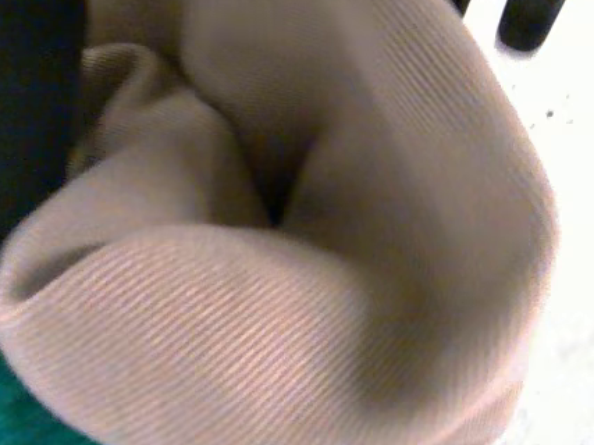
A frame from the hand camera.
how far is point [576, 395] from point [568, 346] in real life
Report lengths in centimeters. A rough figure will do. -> Roughly 4 centimeters.
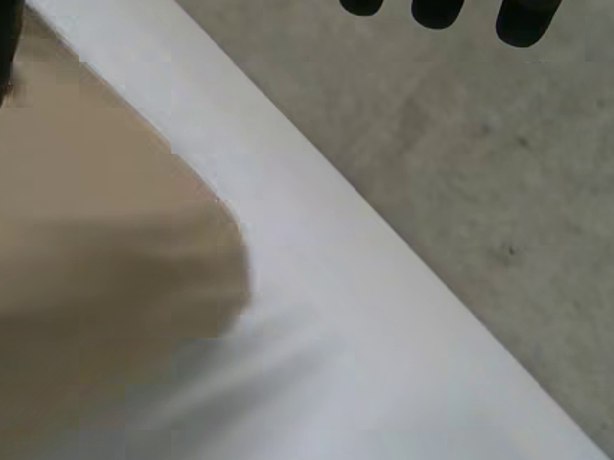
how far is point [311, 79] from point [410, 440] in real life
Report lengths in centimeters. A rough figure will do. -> Roughly 49 centimeters.
